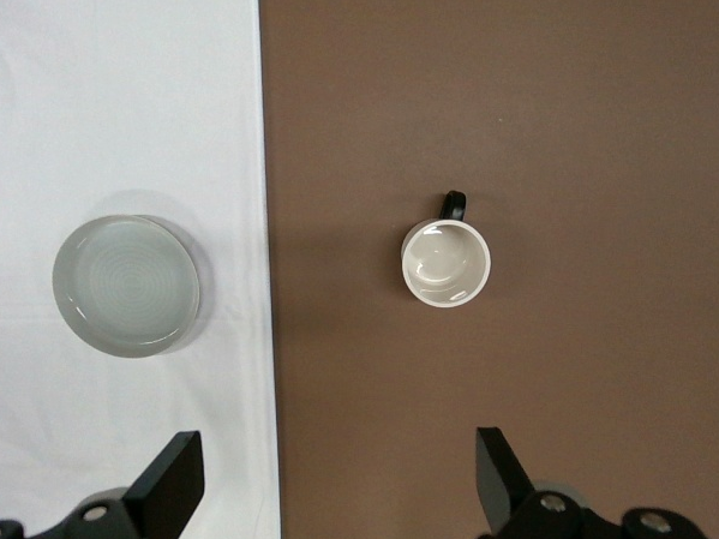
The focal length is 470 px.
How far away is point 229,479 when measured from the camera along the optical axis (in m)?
0.635

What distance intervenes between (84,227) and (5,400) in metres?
0.272

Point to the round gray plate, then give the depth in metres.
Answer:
(125, 283), 0.583 metres

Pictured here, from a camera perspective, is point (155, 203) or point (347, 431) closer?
point (155, 203)

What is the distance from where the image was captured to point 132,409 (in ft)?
2.042

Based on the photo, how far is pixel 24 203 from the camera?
576mm

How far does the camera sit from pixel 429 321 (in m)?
0.586

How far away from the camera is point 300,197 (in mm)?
565

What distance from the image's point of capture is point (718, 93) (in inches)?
20.53

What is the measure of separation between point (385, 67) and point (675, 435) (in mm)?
598

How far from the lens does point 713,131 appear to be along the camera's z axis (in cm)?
53.0

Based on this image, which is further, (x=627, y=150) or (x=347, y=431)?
(x=347, y=431)

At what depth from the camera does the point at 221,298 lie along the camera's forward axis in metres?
0.588

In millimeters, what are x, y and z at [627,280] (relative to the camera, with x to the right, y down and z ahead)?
(332, 13, 566)

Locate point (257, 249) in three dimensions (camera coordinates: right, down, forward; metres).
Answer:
(-0.125, -0.025, 0.575)

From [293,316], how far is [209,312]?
4.19 inches

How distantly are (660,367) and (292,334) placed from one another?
47.6 cm
